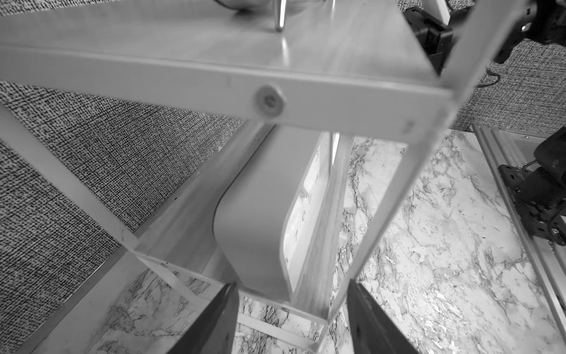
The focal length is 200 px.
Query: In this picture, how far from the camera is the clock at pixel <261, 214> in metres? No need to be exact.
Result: 0.10 m or so.
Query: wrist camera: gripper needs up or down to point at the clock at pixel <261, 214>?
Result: The answer is up.
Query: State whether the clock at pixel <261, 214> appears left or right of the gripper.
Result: It's left for the clock at pixel <261, 214>.
